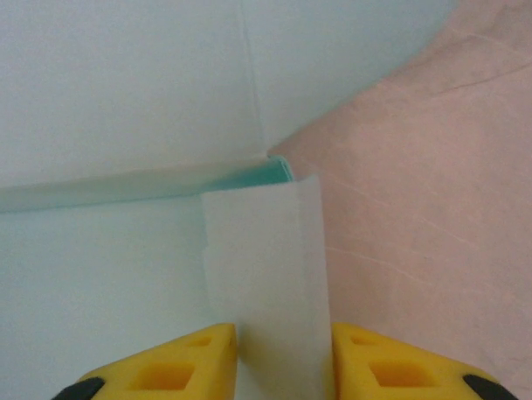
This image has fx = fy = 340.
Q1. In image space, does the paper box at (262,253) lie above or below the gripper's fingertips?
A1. Above.

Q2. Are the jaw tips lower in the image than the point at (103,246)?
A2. Yes.

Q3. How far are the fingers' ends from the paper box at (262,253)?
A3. ~2.8cm.

